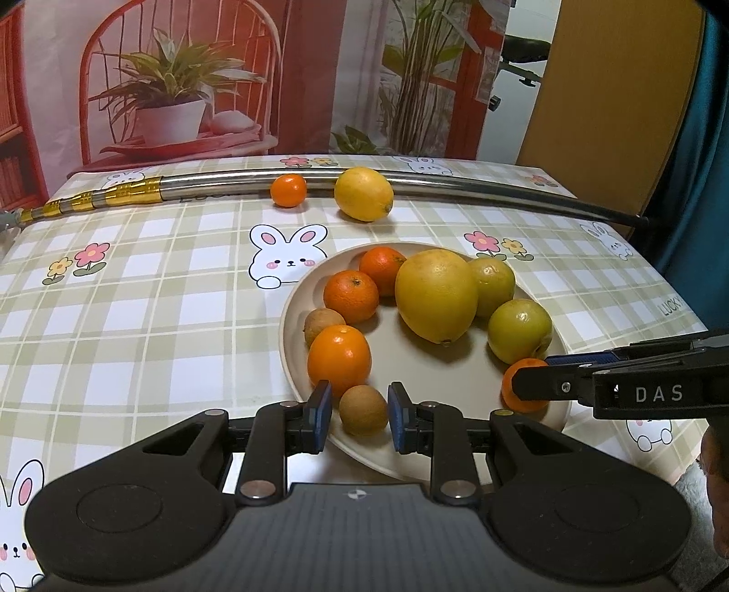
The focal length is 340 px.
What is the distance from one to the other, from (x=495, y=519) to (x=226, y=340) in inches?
7.39

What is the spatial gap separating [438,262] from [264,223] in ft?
0.582

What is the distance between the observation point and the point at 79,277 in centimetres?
22.3

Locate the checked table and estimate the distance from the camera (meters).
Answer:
(137,296), 0.218 meters

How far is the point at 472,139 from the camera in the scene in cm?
69.6

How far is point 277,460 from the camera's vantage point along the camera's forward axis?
72 mm

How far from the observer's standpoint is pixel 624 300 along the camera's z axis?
11.52 inches

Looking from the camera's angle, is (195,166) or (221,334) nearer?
(221,334)

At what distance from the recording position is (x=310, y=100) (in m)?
0.546

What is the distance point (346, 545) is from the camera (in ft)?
0.150

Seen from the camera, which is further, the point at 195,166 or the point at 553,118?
the point at 553,118

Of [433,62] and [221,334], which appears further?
[433,62]

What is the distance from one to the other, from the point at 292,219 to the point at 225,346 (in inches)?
6.14

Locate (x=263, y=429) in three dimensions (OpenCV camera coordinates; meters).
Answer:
(-0.026, 0.033, 0.086)

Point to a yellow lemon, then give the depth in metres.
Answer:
[364, 193], 0.293 metres

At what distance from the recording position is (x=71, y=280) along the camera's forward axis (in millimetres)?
219

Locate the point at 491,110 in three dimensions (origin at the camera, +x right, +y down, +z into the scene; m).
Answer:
(0.393, -0.582, 0.823)

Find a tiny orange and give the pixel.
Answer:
[289, 191]

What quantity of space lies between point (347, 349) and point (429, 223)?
21.7 centimetres

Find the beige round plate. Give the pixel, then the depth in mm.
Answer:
(290,319), 196 mm

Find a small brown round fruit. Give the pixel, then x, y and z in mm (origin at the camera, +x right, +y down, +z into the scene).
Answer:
(362, 410), at (2, 42, 139)

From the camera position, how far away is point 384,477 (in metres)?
0.150
